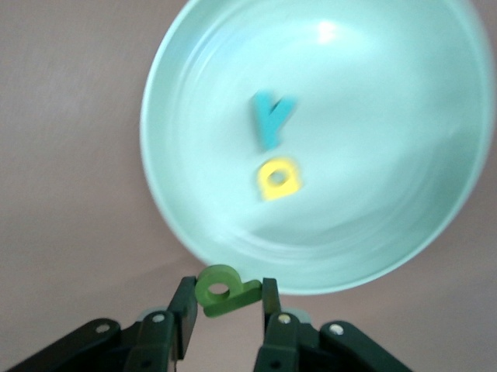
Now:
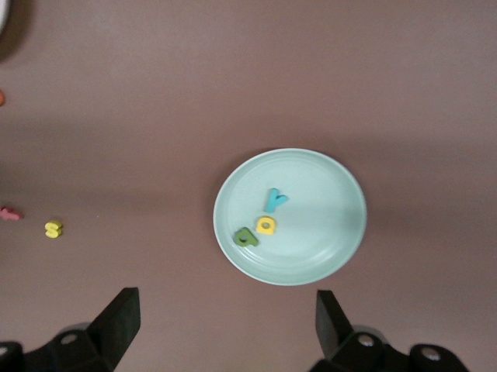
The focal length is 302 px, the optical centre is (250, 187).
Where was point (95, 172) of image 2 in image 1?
out of view
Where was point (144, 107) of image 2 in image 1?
out of view
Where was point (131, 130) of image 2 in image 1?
out of view
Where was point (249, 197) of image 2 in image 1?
[218, 135]
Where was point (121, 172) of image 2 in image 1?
out of view
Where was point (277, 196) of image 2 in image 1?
[272, 106]
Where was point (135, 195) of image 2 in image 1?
[13, 234]
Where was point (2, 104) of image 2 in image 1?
out of view
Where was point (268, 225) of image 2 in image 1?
[282, 177]
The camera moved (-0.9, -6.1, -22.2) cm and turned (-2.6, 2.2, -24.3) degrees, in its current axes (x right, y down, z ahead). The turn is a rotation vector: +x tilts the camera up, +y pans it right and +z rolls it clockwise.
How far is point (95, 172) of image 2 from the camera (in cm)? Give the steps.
Same point in image 1: out of view, so can't triangulate
Estimated depth ≈ 41.6 cm
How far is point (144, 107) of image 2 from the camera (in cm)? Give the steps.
Same point in image 1: out of view, so can't triangulate
Estimated depth ≈ 38.2 cm
